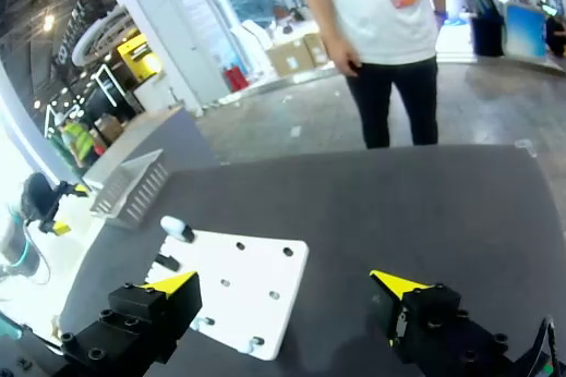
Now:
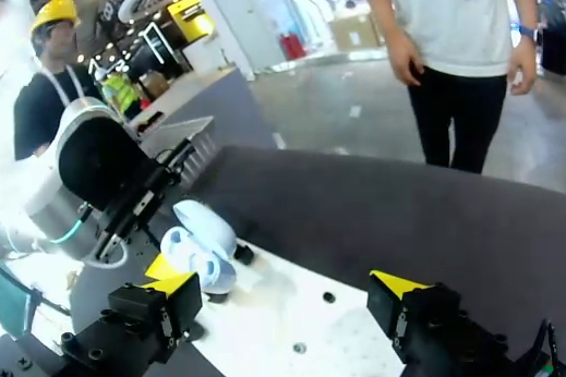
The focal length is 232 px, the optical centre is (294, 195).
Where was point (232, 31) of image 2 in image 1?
[178, 68]
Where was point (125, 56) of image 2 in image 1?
[80, 100]
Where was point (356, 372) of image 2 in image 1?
[262, 293]
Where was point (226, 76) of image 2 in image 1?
[175, 114]
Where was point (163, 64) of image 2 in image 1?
[115, 107]
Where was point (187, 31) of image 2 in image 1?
[136, 71]
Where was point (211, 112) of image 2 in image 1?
[161, 147]
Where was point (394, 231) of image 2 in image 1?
[284, 200]
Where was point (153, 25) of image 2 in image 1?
[104, 67]
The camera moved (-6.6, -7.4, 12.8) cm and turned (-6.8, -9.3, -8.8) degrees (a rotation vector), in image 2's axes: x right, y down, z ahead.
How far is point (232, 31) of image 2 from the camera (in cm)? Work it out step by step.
Match in image 1: (178, 68)
Lens distortion: too large to triangulate
Depth ≈ 277.7 cm
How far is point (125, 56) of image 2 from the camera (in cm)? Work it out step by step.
Match in image 1: (80, 100)
Lens distortion: too large to triangulate
Depth ≈ 318.5 cm
